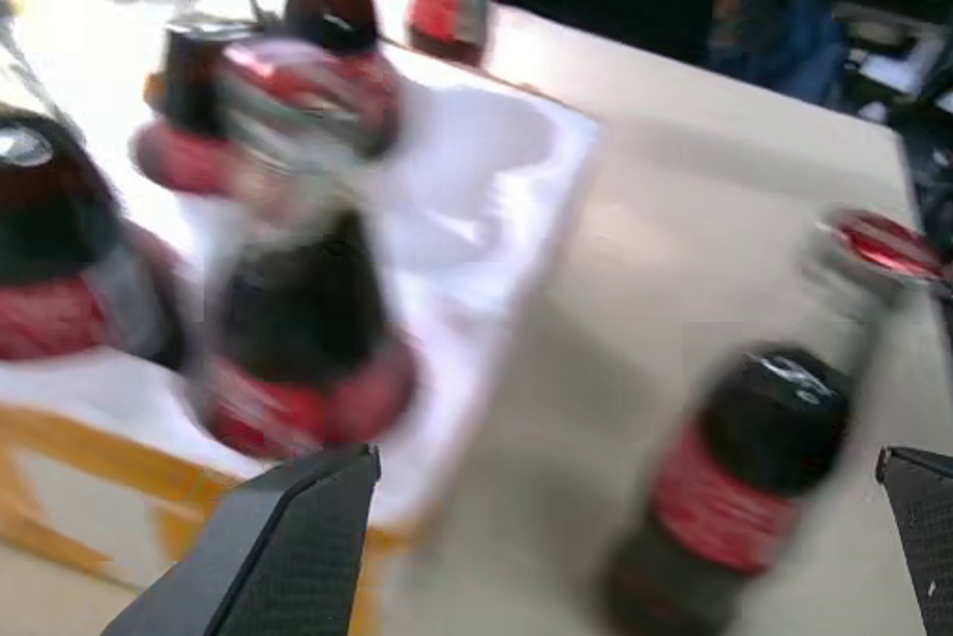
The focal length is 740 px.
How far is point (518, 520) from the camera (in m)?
0.282
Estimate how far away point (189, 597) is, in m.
0.064
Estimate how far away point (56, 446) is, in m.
0.171
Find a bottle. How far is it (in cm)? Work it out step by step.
Pixel: (759, 444)
Edge pixels: (704, 400), (828, 473)
Size in pixels = sqrt((828 - 704)^2 + (473 - 400)^2) = 144 px
True size: about 3.9 cm
Distance from the camera = focal length * true size / size in pixels = 740 * 3.9 / 144 = 20.0 cm
